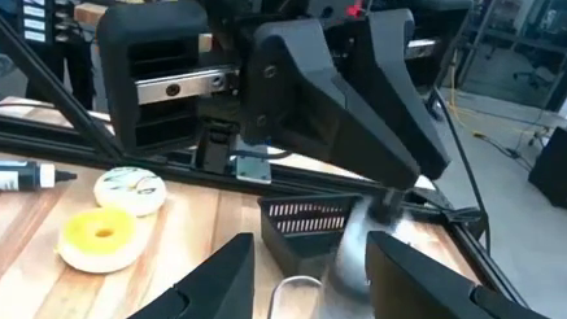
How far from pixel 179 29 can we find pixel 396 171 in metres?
0.094

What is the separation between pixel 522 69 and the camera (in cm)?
504.7

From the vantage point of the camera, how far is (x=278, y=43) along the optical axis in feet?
0.541

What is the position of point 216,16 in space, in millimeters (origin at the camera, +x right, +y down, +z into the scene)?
(-34, -72, 217)

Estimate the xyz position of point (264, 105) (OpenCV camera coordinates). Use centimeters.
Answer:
(-0.8, -2.3, 18.1)

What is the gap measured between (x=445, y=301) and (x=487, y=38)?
5579 mm

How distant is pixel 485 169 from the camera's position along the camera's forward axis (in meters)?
3.389

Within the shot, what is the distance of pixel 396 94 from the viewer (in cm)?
17.5

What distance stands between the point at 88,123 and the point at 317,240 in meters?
0.330

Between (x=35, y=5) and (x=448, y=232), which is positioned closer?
(x=448, y=232)

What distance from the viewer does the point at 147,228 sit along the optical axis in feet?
1.578

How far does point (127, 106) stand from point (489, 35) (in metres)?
5.527

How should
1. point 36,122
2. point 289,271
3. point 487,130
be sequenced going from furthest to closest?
point 487,130, point 36,122, point 289,271

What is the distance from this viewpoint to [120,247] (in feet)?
1.340

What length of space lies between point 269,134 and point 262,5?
0.187ft

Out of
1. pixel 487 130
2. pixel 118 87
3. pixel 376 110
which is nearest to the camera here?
pixel 118 87

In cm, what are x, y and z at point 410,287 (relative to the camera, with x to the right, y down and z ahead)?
(2.3, 2.3, 7.6)

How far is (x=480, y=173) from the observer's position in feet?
10.852

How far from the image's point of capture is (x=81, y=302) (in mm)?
368

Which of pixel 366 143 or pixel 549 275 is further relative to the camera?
pixel 549 275

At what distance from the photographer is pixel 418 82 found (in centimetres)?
25.4

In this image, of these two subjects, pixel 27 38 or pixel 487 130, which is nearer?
pixel 27 38

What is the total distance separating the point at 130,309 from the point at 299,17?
0.999 feet
